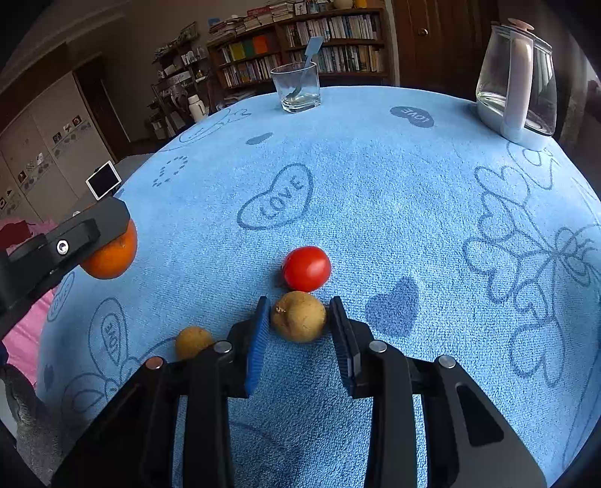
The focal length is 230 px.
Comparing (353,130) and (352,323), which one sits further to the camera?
(353,130)

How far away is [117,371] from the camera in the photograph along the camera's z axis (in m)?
0.115

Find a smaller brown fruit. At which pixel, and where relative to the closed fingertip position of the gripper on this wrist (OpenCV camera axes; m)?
[192, 341], offset (-0.057, 0.014, -0.022)

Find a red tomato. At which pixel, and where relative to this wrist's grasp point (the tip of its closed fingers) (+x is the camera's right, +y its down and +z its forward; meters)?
[307,268], offset (0.004, -0.024, -0.006)

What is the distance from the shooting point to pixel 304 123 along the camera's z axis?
28.2 centimetres

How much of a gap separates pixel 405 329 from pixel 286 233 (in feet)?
0.343

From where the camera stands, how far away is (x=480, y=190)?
15.3 centimetres

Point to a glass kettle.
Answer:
[518, 86]

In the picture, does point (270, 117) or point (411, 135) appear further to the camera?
point (270, 117)

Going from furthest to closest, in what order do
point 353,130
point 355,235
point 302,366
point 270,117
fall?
1. point 270,117
2. point 353,130
3. point 355,235
4. point 302,366

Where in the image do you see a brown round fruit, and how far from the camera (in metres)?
(299,316), 0.105 metres

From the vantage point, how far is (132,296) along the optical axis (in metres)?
0.158

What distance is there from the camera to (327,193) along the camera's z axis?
186 millimetres

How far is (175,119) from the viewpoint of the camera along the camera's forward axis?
183.4 centimetres

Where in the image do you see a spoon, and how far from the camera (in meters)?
(297,92), 0.308 meters

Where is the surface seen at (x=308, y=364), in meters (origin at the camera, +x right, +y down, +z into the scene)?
(0.006, 0.062, 0.110)

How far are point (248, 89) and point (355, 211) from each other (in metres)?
2.413

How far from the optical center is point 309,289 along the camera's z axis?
126 millimetres

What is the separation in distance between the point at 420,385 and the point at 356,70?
190.3 centimetres

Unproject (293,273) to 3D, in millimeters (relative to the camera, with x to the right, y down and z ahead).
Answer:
(-3, 15, 125)

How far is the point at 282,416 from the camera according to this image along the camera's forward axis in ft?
0.309

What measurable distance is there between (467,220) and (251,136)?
0.892ft
